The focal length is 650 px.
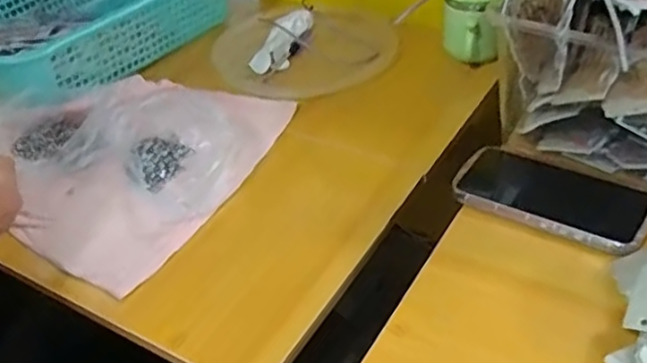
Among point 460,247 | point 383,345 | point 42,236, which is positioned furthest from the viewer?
point 42,236

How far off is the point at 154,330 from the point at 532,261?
1.017 feet

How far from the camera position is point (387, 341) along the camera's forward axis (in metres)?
0.466

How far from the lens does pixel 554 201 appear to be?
65.6 cm

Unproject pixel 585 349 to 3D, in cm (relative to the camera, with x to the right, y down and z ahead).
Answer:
(18.3, 11.7, 45.2)

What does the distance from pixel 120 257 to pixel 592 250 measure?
410mm

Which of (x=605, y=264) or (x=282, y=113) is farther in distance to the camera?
(x=282, y=113)

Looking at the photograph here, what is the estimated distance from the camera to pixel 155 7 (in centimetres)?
82.3

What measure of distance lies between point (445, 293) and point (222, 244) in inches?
8.77

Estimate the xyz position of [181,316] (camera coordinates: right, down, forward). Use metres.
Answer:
(-0.119, 0.114, 0.540)

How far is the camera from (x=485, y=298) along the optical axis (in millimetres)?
486

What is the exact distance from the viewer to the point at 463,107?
2.545 feet

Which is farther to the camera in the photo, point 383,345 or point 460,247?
point 460,247

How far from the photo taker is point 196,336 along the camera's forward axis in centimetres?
52.2

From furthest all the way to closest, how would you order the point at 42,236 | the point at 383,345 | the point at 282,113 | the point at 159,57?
the point at 159,57, the point at 282,113, the point at 42,236, the point at 383,345

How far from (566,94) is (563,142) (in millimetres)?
62

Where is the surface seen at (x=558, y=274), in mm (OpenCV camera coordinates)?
(181, 72, 500)

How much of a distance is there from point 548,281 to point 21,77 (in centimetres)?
60.2

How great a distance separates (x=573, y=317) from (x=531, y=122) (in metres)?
0.201

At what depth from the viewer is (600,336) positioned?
1.502 ft

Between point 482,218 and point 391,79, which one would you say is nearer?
point 482,218

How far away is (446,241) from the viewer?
539 mm

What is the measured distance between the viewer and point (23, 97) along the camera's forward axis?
74.5cm
